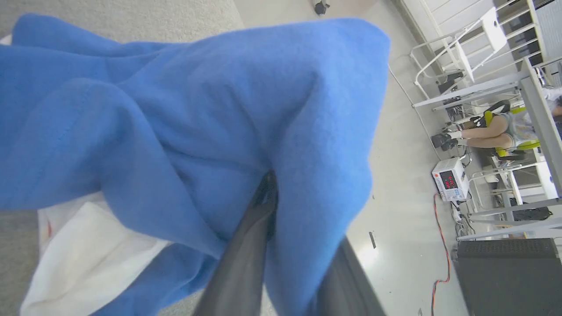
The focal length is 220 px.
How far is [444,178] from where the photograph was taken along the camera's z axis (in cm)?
189.5

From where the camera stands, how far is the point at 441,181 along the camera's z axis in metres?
1.900
